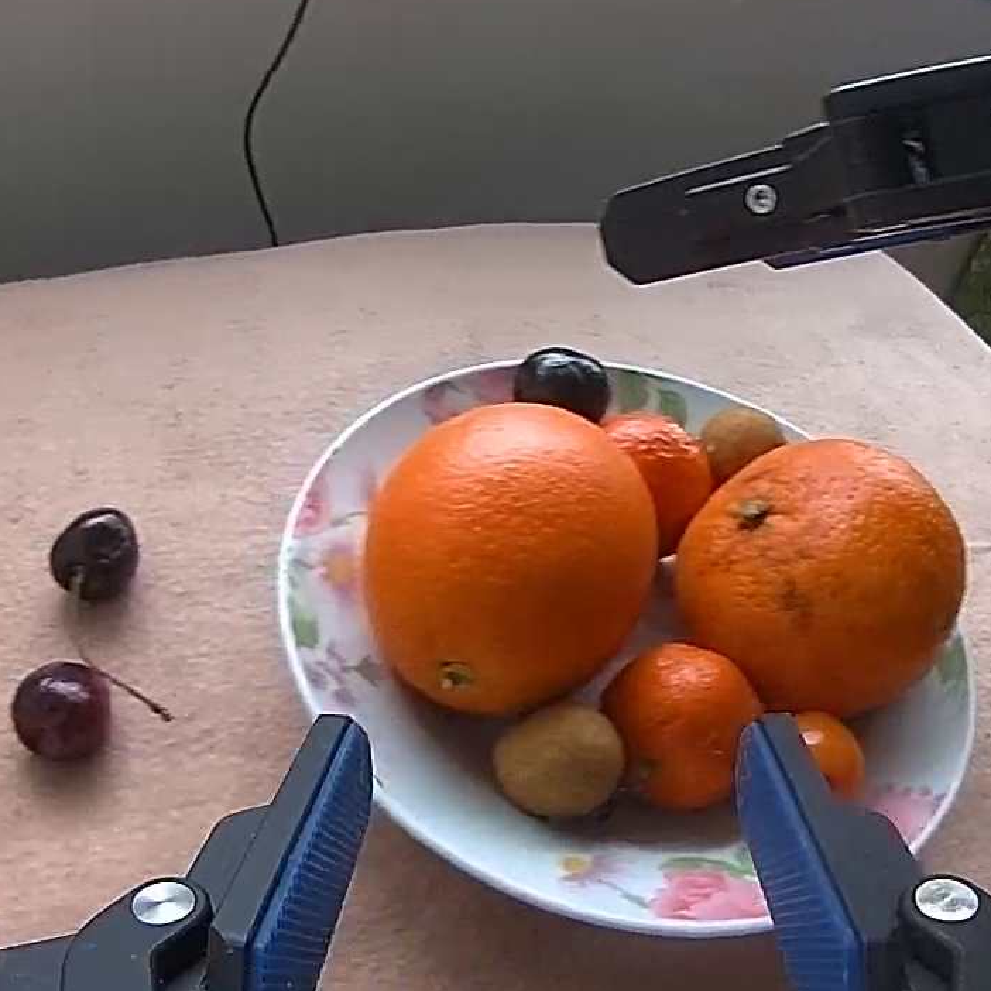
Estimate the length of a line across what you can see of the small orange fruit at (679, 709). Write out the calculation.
True size ≈ 3.5 cm
Edges: (644, 800), (703, 650)
Size in pixels = √((703 - 644)² + (800 - 650)²) = 161 px
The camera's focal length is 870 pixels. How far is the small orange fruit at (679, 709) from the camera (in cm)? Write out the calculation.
Depth = focal length × true size / size in pixels = 870 × 3.5 / 161 = 18.9 cm
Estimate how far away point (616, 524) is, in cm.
18.2
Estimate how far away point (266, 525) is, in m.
0.239
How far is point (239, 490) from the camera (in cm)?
24.6
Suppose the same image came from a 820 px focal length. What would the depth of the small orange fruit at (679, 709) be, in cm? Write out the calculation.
Depth = focal length × true size / size in pixels = 820 × 3.5 / 161 = 17.8 cm
